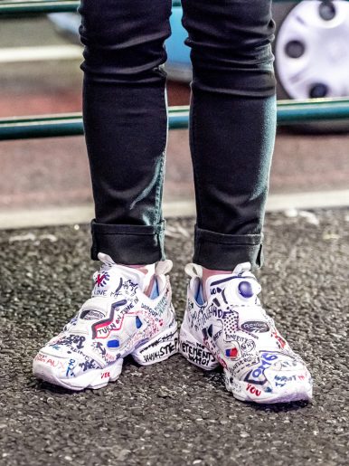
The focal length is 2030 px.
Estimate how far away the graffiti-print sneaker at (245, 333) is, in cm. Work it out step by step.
Edge pixels: (190, 263), (269, 404)
Actual span parallel to the image plane ~ 28.6 cm
Apparent span = sqrt((269 - 190)**2 + (404 - 263)**2) = 162 px
Depth = focal length * actual span / apparent span = 2030 * 28.6 / 162 = 358.4 cm
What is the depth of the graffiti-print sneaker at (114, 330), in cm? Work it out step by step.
Edge pixels: (36, 353), (177, 352)
Actual span parallel to the image plane ~ 25.1 cm
Apparent span = sqrt((177 - 36)**2 + (353 - 352)**2) = 141 px
Depth = focal length * actual span / apparent span = 2030 * 25.1 / 141 = 361.4 cm
